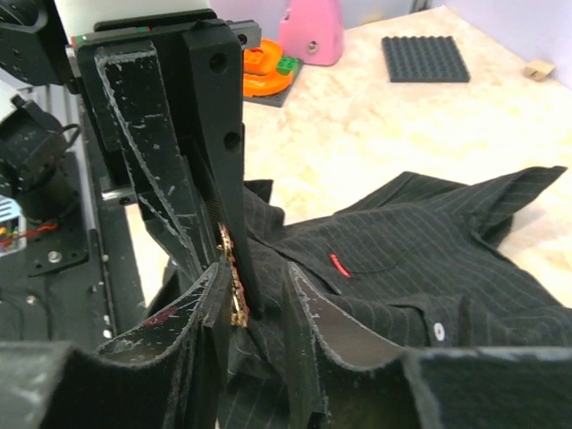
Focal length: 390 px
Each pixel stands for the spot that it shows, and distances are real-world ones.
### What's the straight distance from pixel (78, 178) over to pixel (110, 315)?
Around 212 millimeters.

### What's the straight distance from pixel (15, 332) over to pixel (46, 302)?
Around 39 millimeters.

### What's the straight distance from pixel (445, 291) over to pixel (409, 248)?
Around 54 millimeters.

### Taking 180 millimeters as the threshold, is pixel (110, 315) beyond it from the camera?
yes

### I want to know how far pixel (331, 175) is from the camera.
It's roughly 526 millimeters from the lens.

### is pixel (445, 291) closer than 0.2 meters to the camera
no

